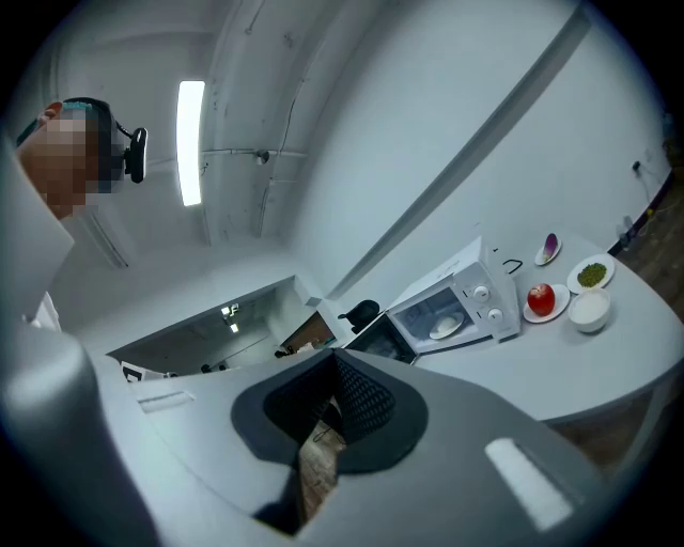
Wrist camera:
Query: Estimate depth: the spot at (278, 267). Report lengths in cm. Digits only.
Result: 277.1
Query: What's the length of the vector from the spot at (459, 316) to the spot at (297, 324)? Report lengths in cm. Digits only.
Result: 425.1
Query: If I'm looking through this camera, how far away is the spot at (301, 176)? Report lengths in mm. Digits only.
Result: 2155
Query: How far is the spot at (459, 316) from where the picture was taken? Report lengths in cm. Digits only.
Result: 52.1
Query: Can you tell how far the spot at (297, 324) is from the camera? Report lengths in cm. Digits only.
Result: 422.8
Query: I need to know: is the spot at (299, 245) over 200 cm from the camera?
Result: yes
